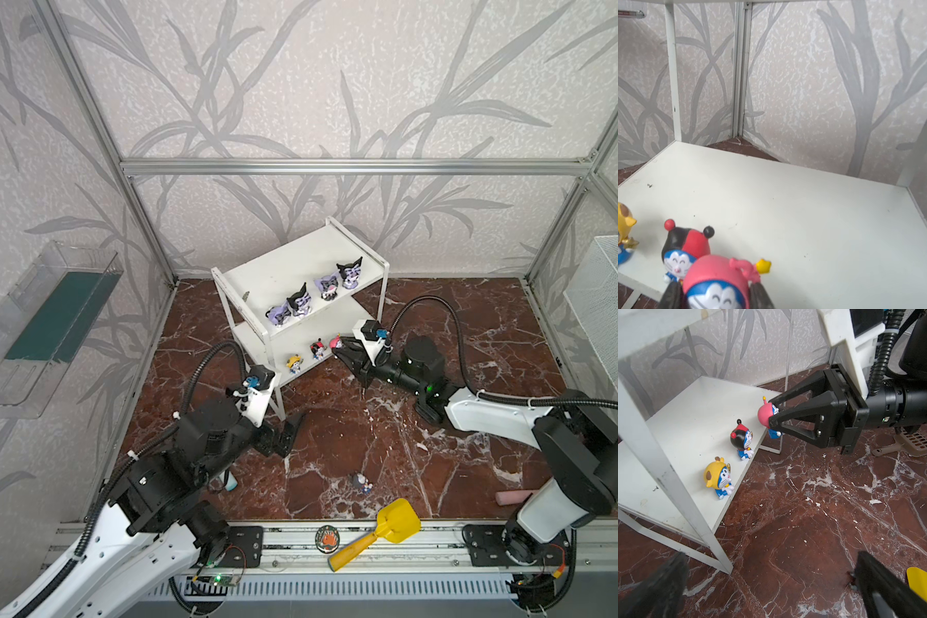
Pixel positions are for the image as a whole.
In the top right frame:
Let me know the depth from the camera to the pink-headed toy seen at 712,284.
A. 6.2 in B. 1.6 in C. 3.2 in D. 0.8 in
C
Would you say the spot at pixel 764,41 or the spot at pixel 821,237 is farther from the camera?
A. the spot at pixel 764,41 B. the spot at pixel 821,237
A
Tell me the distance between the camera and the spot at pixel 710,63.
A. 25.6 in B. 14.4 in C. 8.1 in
A
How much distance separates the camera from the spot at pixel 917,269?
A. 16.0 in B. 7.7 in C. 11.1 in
B
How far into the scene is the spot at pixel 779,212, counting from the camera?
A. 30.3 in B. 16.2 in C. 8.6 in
C
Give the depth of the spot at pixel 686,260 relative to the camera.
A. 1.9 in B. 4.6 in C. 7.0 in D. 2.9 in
B
